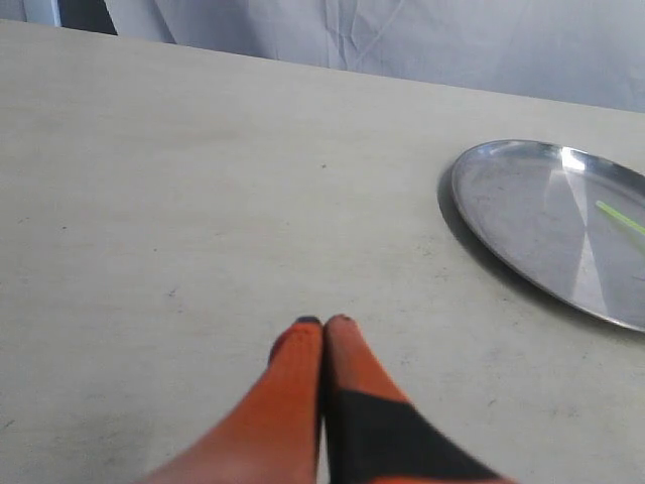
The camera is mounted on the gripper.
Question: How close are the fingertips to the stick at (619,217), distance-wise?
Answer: 39.4 centimetres

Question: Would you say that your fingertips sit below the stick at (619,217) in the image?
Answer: yes

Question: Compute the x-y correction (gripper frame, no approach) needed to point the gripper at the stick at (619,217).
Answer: right: 25.0 centimetres / down: 7.5 centimetres

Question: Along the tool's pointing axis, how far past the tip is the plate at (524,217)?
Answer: 27.2 centimetres

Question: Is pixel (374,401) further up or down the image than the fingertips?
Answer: down

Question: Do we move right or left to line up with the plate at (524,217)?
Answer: right

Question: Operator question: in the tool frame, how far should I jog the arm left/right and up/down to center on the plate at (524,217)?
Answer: right: 16.0 centimetres / down: 6.6 centimetres

